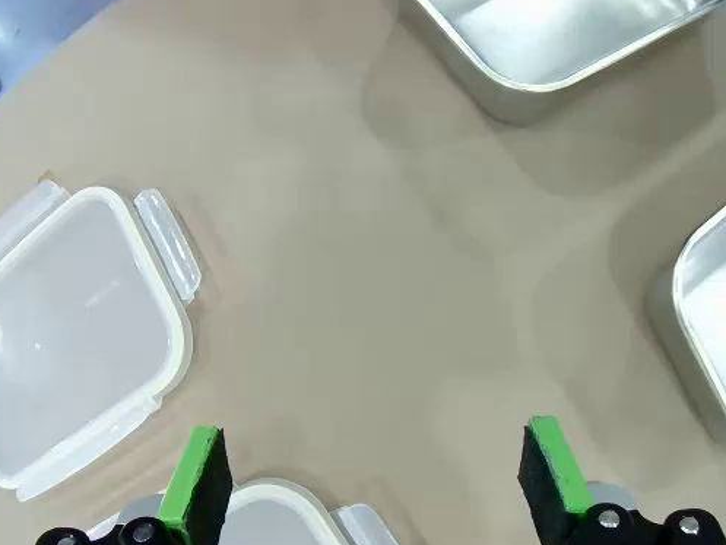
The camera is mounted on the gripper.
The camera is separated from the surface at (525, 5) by 27cm.
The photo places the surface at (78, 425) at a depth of 26cm.
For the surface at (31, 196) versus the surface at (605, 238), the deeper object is the surface at (31, 196).
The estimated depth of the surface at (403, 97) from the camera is 27cm.
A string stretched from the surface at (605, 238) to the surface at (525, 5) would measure 14cm.
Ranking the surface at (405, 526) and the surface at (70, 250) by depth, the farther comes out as the surface at (70, 250).
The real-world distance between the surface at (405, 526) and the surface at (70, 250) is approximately 24cm.
